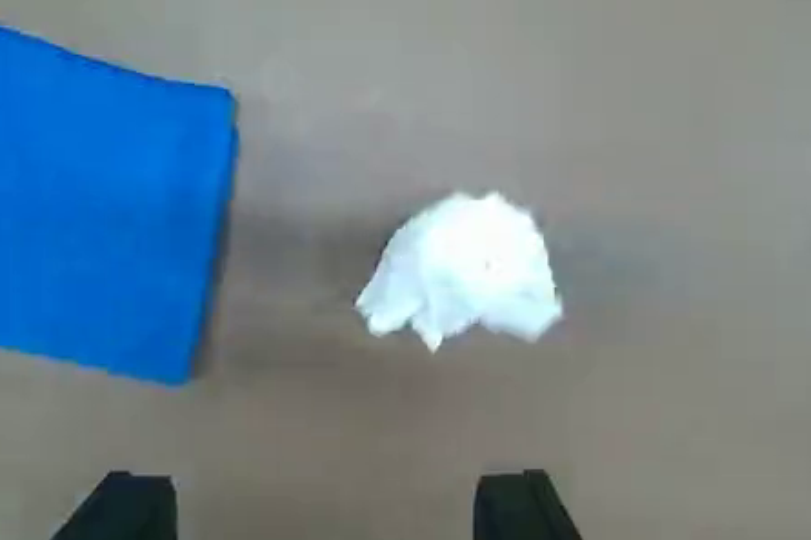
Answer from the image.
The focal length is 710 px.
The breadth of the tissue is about 114 millimetres.
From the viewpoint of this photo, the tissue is 432 millimetres away.
